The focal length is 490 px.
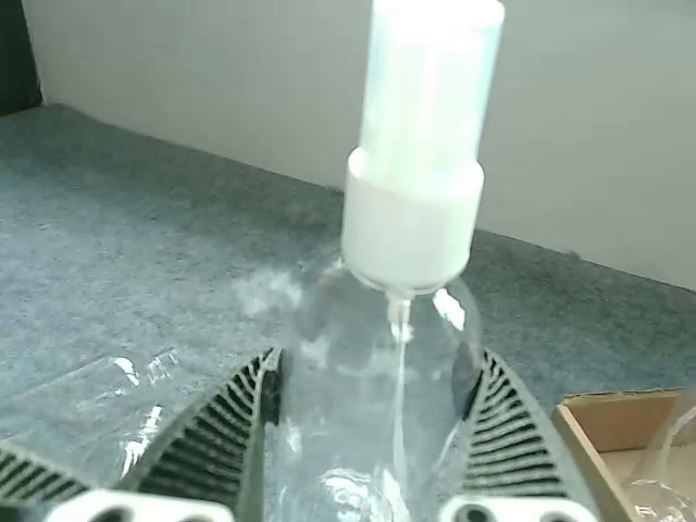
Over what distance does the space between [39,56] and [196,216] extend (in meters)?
0.410

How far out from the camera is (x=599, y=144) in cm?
42.3

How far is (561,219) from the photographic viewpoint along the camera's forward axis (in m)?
0.459

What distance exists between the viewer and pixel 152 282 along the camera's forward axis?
0.357m

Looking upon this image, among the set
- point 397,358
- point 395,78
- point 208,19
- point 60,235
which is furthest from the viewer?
point 208,19

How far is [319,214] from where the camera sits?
0.473 meters

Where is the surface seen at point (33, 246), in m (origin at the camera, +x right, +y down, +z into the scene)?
(-0.253, -0.012, 0.379)

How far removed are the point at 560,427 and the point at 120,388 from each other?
23.4 centimetres

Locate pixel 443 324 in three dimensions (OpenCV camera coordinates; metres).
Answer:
(0.016, 0.012, 0.097)

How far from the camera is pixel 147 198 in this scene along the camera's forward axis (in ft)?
1.532

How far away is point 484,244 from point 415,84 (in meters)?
0.402

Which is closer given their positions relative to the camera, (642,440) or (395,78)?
(395,78)

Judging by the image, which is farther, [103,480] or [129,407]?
[129,407]

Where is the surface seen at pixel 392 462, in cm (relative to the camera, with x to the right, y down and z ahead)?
(0.7, 4.4, 10.8)

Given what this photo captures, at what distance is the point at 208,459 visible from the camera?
0.281 ft

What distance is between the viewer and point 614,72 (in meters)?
0.400

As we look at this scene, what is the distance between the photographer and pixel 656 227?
1.409ft

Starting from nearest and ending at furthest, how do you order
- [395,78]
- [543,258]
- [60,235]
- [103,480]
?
1. [395,78]
2. [103,480]
3. [60,235]
4. [543,258]

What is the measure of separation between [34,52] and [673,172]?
761 mm

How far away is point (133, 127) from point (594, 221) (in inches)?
21.75

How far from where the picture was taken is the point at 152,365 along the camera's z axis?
0.950ft

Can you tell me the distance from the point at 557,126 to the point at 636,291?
156 mm

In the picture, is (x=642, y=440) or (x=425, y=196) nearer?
(x=425, y=196)
